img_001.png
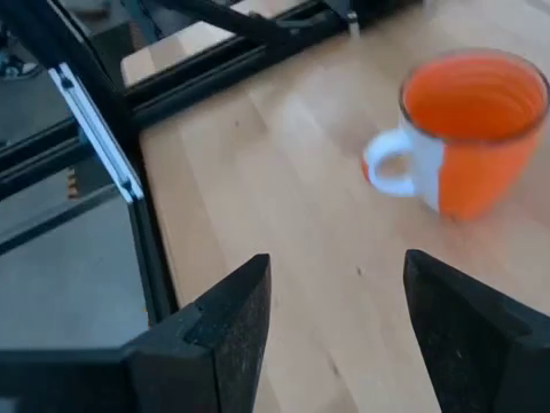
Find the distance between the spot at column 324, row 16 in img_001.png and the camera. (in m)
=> 0.45 meters.
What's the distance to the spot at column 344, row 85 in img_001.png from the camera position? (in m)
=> 0.41 meters.
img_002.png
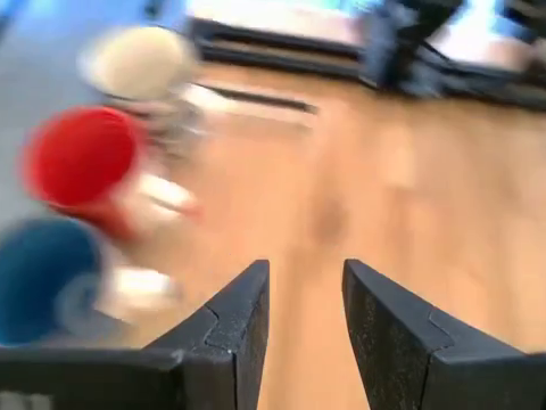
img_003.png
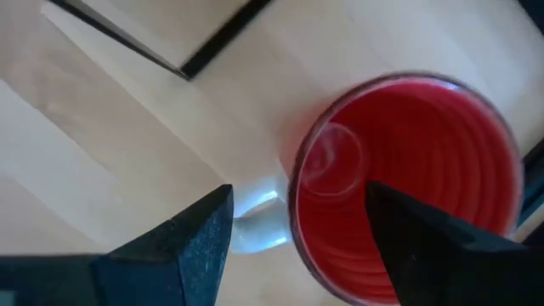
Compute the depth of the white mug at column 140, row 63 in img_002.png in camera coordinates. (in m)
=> 0.29 meters.
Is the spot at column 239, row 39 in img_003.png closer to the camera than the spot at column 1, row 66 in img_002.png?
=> Yes.
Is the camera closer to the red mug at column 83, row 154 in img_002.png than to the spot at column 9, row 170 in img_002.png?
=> Yes.
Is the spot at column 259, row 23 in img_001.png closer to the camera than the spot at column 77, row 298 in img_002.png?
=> No.
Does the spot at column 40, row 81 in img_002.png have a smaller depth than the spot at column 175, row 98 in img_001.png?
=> No.
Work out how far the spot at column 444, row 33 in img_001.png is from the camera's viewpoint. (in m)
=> 0.42 meters.
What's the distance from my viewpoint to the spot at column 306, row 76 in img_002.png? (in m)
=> 0.65 meters.
